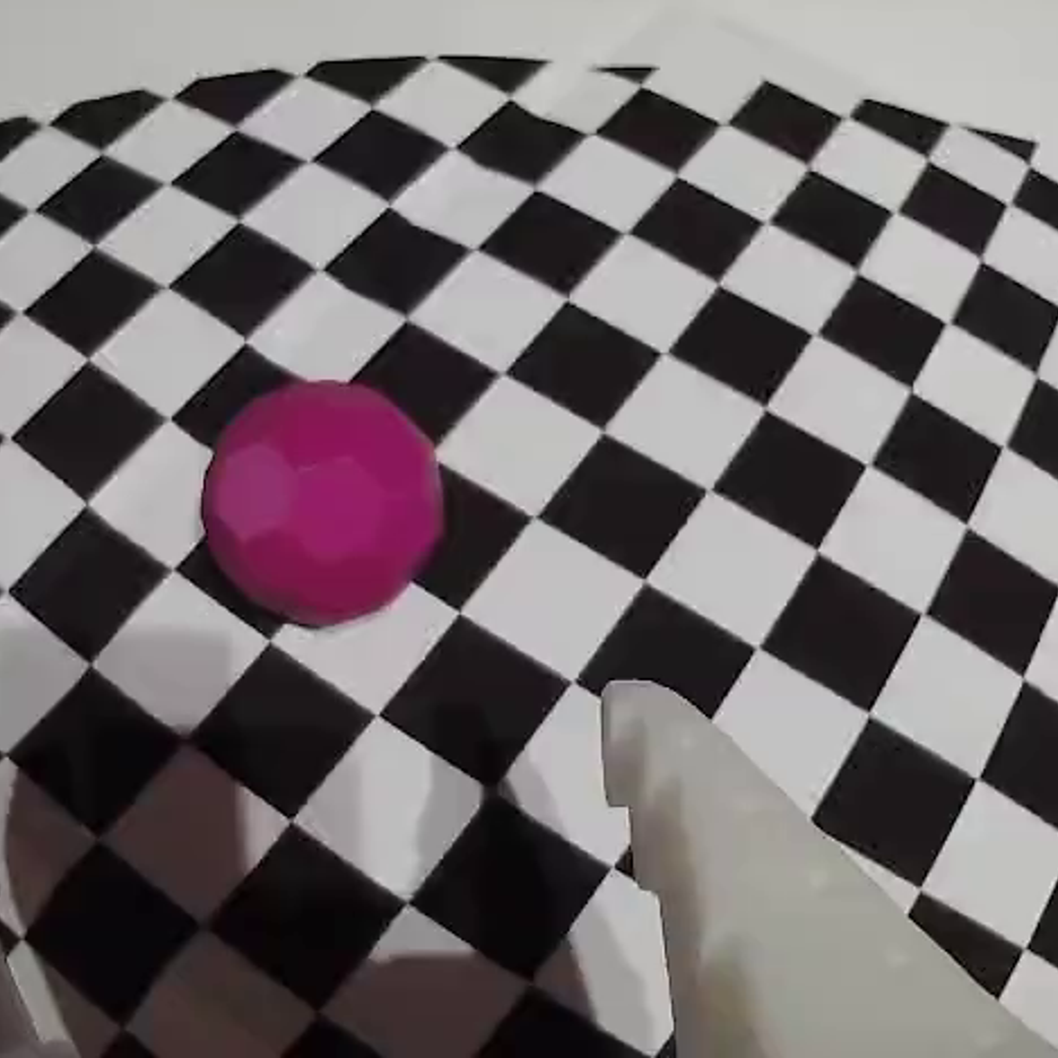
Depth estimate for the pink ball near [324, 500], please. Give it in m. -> ~0.161 m
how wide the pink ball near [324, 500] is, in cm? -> ~3.4 cm
